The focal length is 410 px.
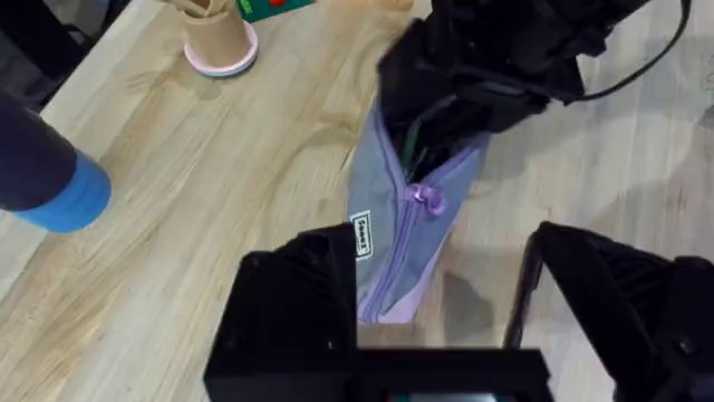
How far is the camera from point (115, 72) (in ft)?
1.470

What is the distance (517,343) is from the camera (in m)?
0.353

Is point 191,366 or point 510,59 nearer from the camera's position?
point 510,59

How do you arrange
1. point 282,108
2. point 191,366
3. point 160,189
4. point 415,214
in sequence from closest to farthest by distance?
point 415,214, point 191,366, point 160,189, point 282,108

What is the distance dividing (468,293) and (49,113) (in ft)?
1.519

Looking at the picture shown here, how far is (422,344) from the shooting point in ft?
1.164

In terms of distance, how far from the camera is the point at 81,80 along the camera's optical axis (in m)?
0.442

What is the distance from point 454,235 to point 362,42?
9.83 inches

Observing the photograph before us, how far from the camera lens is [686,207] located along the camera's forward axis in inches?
16.27

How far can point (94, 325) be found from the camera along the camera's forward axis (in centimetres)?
35.0

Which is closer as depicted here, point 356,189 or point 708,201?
point 356,189

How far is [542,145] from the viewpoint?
0.434 meters

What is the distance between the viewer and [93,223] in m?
0.384

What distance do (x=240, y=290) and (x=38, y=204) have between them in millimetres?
303

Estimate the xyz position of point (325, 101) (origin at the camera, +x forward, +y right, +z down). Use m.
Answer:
(0.443, -0.031, -0.114)

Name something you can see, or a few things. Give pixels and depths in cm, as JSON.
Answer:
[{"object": "pink cup", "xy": [219, 46], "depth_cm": 41.5}, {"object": "bag", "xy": [407, 240], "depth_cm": 29.9}]

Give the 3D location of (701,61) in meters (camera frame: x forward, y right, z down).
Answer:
(0.485, 0.414, -0.171)

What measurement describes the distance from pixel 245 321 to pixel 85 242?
0.343m
